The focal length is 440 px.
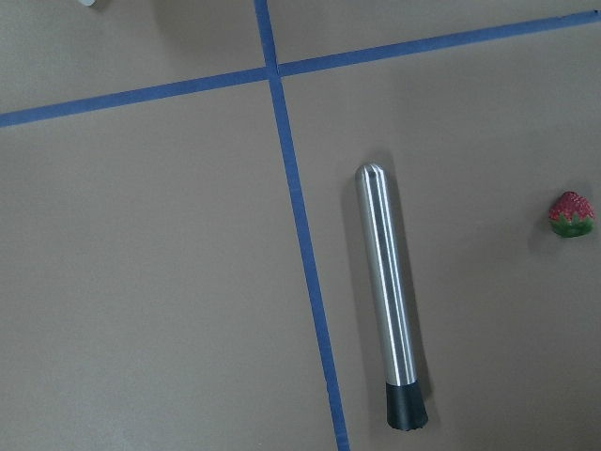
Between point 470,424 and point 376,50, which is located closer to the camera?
point 376,50

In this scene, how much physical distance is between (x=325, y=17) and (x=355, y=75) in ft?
0.165

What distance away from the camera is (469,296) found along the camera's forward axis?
35.9 centimetres

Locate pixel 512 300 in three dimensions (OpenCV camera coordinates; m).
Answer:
(0.175, 0.060, 0.361)

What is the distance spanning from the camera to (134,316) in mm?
348

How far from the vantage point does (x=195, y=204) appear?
0.344 m

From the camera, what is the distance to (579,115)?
0.352 meters

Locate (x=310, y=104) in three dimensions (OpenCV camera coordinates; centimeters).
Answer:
(0.8, -9.6, 34.3)

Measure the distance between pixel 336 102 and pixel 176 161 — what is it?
5.28 inches

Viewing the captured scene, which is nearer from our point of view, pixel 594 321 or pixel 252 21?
pixel 252 21

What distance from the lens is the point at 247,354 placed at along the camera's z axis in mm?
354

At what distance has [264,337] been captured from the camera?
1.161ft

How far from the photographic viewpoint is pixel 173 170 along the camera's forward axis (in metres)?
0.342

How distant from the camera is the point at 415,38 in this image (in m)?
0.343

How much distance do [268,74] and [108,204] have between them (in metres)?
0.161

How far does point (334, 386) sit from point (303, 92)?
0.785 feet

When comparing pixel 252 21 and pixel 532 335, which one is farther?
pixel 532 335

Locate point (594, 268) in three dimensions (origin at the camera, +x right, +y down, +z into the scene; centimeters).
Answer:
(24.5, 3.4, 36.2)

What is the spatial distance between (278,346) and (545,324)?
0.732ft

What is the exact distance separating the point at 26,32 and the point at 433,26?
0.313 meters

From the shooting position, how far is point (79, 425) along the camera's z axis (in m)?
0.351
